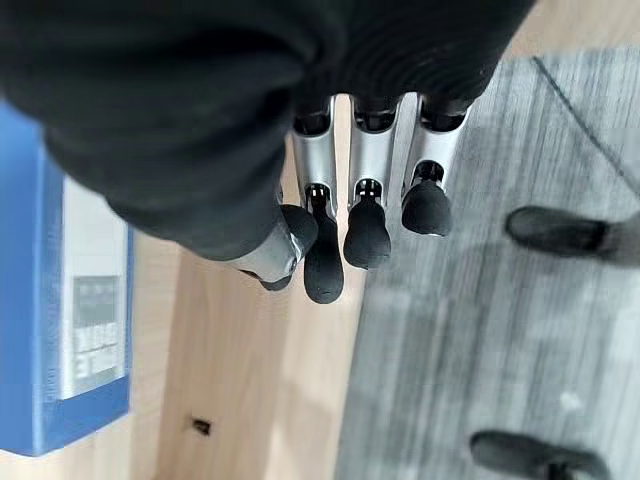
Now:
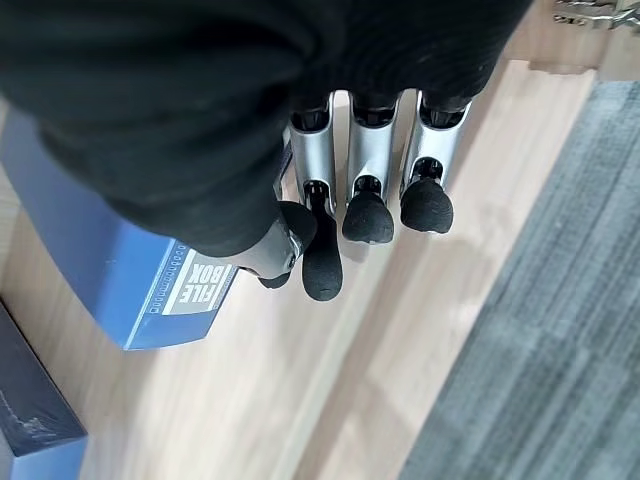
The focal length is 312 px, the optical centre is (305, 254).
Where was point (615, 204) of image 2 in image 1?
hidden
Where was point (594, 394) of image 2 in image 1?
[459, 333]
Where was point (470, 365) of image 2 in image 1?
[367, 339]
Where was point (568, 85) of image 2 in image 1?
hidden
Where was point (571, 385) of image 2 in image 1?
[441, 331]
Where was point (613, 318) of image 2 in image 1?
[456, 269]
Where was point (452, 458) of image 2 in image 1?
[374, 423]
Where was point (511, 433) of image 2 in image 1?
[410, 385]
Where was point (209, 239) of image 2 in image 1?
on the gripper
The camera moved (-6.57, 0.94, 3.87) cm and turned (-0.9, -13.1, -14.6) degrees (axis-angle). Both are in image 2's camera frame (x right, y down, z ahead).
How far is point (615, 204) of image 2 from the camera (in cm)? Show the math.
In image 1: hidden, so can't triangulate
Depth by eye ≈ 43.6 cm
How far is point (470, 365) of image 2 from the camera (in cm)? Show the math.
In image 1: (367, 339)
Lens distortion: small
Without the rotation = (367, 339) rotated by (0.9, 13.1, 14.6) degrees = (420, 362)
Disparity in x = 420 - 470 = -50 px
Pixels from centre = 420 - 305 = 115 px
Depth = (focal length × move right - pixels from centre × move ahead) / disparity = (312 × (-6.57) - 115 × 3.87) / (-50) = (-2049.84 - 445.05) / (-50) = -2494.89 / (-50) = 49.9 cm
